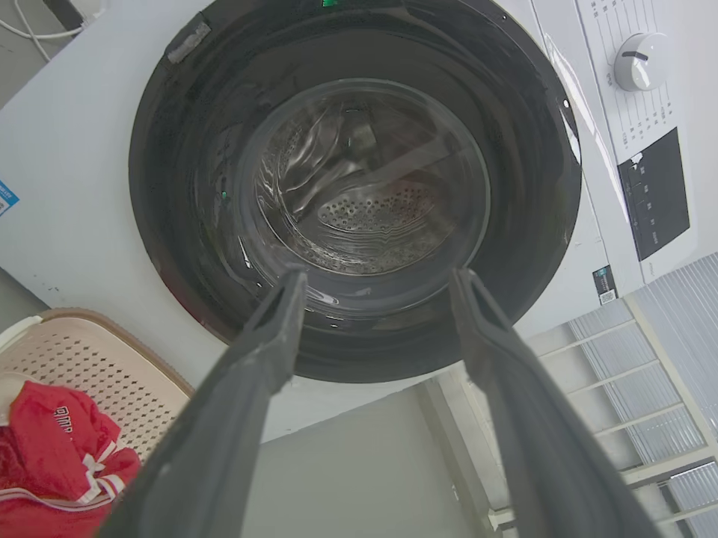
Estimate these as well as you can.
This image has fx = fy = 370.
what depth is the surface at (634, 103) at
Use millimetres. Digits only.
373
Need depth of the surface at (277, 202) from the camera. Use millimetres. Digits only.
495
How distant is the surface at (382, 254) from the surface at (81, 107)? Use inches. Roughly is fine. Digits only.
15
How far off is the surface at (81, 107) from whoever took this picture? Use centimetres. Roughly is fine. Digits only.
39
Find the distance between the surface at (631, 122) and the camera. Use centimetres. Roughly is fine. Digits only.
38
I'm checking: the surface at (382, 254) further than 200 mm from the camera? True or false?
true
